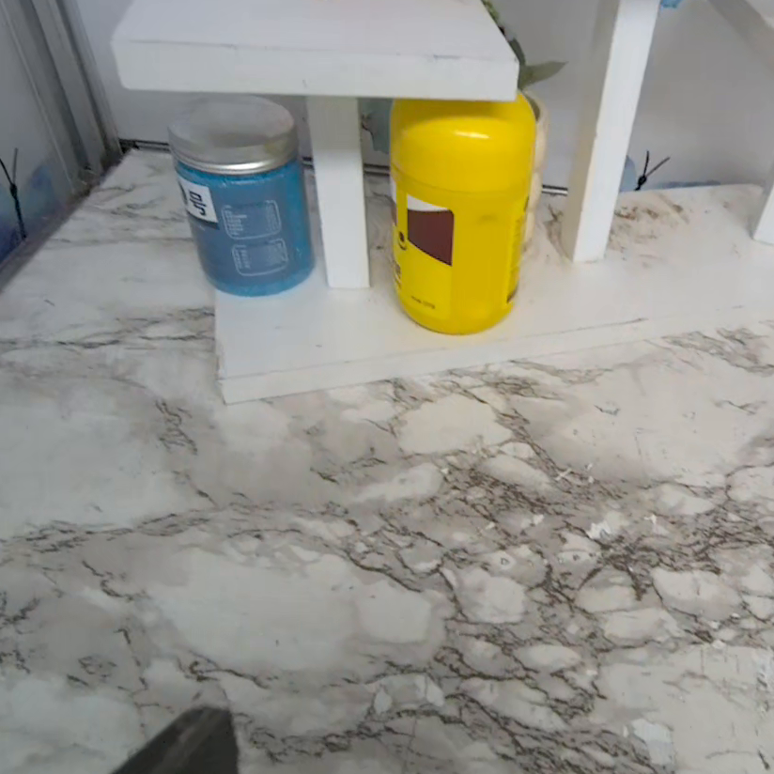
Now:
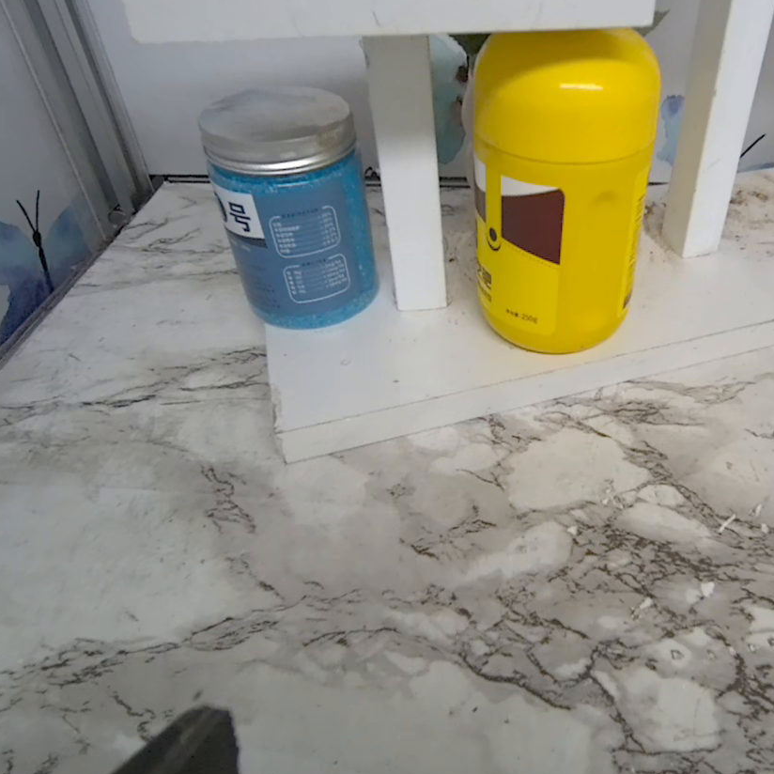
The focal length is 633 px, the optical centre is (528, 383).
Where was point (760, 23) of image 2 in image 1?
[631, 84]
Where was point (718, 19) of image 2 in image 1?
[598, 78]
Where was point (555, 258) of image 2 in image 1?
[448, 261]
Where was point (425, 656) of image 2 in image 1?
[319, 550]
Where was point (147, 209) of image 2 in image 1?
[116, 174]
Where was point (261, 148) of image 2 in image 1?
[218, 153]
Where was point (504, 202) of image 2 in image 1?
[410, 214]
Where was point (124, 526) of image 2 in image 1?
[92, 442]
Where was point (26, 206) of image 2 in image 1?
[5, 161]
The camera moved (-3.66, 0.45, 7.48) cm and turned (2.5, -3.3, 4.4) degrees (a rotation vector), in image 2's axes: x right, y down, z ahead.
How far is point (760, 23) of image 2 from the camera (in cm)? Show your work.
Same point in image 1: (631, 84)
Lens distortion: small, but non-square pixels can throw off triangulation
Depth by eye ≈ 28.0 cm
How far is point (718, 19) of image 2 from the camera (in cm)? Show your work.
Same point in image 1: (598, 78)
Lens distortion: small, but non-square pixels can throw off triangulation
Depth by eye ≈ 28.1 cm
